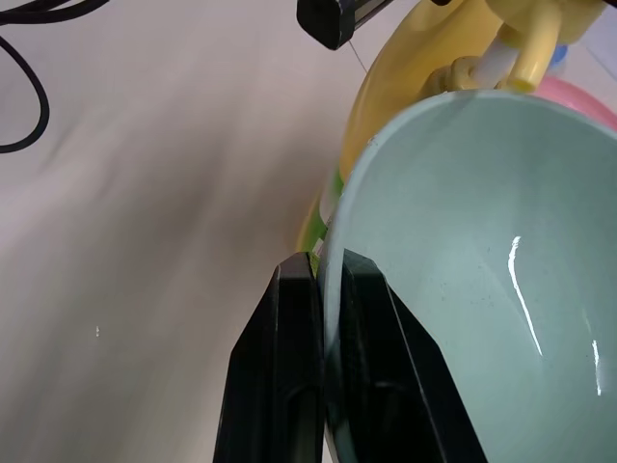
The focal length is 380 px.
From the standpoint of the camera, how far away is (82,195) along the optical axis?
258 mm

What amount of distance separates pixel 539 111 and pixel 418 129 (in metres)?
0.046

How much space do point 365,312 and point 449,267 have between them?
77 mm

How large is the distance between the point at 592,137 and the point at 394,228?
0.230 ft

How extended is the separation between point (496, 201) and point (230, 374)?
11.6cm

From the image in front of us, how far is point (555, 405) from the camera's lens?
131 millimetres

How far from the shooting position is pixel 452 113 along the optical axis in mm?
105

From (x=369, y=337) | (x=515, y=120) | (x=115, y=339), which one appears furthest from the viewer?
(x=115, y=339)

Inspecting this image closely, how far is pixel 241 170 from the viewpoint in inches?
11.63

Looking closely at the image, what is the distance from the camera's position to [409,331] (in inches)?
2.63

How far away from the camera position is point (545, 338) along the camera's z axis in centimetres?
13.8

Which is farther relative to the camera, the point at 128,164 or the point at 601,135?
the point at 128,164

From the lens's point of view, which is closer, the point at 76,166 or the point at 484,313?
the point at 484,313

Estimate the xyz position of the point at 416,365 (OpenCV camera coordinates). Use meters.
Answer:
(0.019, 0.022, 0.062)

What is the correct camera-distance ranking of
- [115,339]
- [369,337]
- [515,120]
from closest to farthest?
[369,337] → [515,120] → [115,339]

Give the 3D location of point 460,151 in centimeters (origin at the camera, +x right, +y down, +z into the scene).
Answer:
(5.0, -2.5, 12.0)

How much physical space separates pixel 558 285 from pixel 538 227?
23mm

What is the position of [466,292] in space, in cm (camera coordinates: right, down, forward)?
(5.8, 2.2, 13.4)

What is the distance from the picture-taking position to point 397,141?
0.098m

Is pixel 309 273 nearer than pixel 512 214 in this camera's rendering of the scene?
Yes

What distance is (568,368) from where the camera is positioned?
13.6 cm

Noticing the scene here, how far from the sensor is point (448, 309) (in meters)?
0.132

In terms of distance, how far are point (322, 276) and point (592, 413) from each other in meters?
0.125
